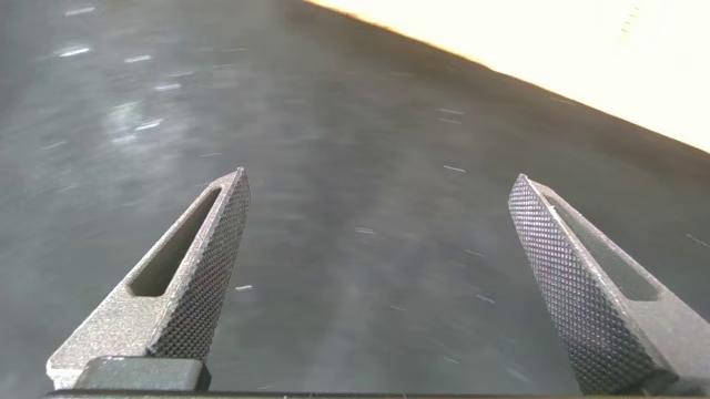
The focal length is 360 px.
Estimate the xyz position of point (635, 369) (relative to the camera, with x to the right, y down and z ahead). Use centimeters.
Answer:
(5.7, 3.4, 7.3)

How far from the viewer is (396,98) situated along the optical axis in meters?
0.260

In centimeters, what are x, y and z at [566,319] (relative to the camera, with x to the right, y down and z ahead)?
(5.8, 3.2, 9.7)

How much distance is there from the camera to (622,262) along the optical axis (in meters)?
0.089

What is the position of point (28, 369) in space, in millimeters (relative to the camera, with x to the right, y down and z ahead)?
(-289, 148, 318)

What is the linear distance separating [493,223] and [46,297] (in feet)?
1.246

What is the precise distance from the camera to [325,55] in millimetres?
271

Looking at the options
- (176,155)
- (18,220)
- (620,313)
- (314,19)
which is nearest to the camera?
(620,313)

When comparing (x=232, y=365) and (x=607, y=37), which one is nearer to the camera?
(x=607, y=37)

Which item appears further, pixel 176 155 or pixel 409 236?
pixel 176 155

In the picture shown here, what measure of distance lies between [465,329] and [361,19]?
236mm

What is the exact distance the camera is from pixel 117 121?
30.5 centimetres

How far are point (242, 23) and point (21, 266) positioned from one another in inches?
11.46

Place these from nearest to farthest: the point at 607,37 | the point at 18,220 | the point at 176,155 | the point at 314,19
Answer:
the point at 607,37 < the point at 314,19 < the point at 176,155 < the point at 18,220

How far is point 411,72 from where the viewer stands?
25.8cm

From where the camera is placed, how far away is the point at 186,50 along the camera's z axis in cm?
29.4

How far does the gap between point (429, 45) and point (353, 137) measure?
0.085 meters

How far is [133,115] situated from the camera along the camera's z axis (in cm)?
30.2

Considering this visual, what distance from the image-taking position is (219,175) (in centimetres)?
28.6

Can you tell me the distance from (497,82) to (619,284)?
0.194 metres

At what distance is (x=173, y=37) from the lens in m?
0.297

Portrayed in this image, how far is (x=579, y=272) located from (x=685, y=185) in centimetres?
20.3
